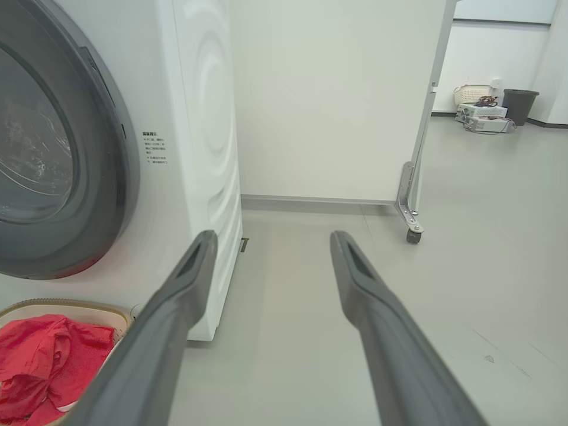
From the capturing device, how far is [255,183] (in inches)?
42.95

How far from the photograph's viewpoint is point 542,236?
3.302 ft

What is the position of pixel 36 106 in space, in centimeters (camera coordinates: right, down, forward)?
(-35.9, -15.6, 39.9)

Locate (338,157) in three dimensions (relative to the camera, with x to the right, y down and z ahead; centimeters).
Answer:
(18.4, -18.8, 103.1)

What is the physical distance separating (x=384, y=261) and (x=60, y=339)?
2.650ft

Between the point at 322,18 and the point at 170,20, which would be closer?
the point at 170,20

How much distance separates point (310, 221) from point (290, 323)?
1.656 ft

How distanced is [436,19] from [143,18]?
834mm

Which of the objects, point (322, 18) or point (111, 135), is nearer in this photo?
point (111, 135)

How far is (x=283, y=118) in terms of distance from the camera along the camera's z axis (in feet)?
3.226

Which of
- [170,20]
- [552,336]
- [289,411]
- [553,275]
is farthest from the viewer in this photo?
[553,275]

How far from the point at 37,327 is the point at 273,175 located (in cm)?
81.1

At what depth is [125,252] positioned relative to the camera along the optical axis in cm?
47.9

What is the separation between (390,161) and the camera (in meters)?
1.027

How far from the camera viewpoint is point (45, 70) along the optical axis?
1.103 ft

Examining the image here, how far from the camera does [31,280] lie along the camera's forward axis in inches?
19.80

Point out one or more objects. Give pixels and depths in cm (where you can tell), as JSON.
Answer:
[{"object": "dark bin", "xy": [520, 105]}, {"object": "machine", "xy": [204, 136], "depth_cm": 51.5}]

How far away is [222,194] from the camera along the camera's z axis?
2.187 ft
